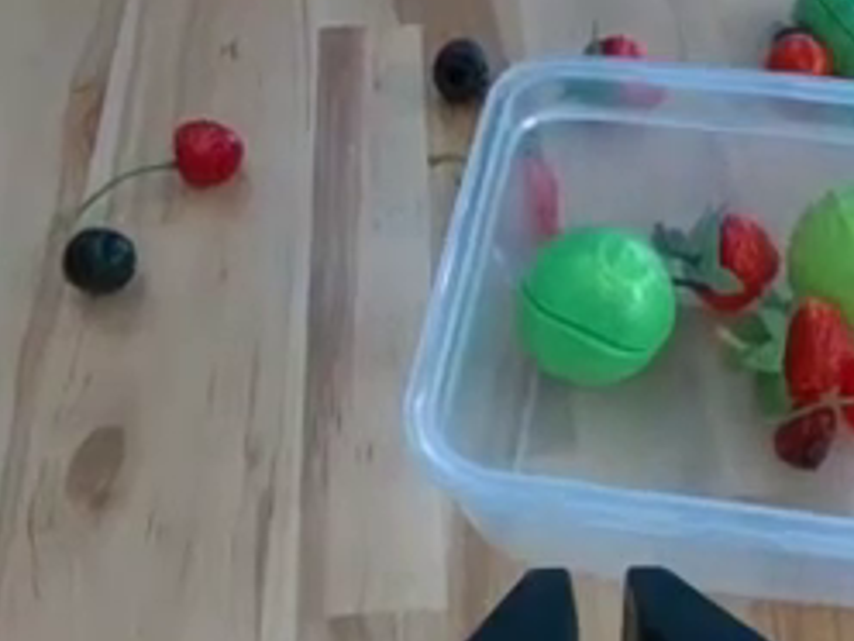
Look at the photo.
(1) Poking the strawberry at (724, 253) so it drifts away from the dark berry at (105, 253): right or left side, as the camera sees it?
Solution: left
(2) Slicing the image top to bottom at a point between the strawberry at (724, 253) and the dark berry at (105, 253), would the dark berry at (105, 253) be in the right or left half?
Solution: left
